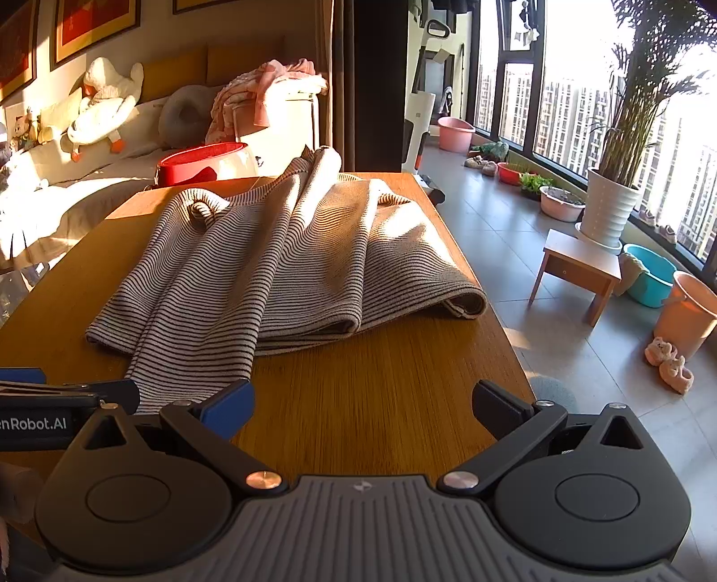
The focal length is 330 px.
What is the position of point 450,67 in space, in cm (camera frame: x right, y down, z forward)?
(104.0, -278.4, 310.8)

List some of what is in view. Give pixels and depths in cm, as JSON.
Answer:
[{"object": "plush goose", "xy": [108, 102], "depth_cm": 109.9}, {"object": "wooden table", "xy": [381, 384], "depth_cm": 20.0}, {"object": "small wooden stool", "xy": [578, 268], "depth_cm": 101.0}, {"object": "potted plant", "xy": [608, 211], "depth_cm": 131.0}, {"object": "brown-and-beige striped sweater", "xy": [278, 259], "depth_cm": 25.2}]

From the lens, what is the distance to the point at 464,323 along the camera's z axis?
0.806 feet

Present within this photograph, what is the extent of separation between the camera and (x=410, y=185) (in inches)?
19.69

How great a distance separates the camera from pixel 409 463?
157 millimetres

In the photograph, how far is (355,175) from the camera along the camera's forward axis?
54.0 centimetres

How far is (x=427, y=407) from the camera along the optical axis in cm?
18.6

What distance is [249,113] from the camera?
798 mm

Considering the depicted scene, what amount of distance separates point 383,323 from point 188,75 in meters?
1.752

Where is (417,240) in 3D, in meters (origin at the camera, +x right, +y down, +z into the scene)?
(0.048, -0.055, 0.283)

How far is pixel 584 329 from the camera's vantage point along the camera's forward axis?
3.415 ft

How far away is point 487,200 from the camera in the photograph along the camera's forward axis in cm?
202.1

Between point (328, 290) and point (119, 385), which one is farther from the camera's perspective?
point (328, 290)

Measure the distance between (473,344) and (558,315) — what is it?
1096 millimetres

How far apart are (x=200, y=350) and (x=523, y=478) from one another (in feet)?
0.654

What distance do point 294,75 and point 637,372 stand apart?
149.2 centimetres

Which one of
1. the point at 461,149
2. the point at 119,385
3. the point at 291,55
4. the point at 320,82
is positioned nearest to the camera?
the point at 119,385

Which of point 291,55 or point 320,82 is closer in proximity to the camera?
point 320,82
